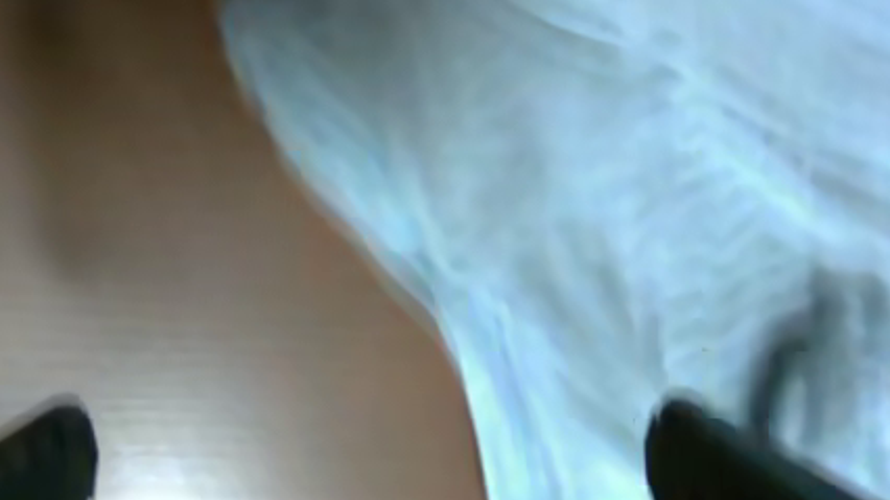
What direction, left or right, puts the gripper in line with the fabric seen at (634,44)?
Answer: right
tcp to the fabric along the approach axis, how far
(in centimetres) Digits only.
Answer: 13.7
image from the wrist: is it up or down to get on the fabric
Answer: up
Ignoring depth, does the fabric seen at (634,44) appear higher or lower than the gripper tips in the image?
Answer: higher
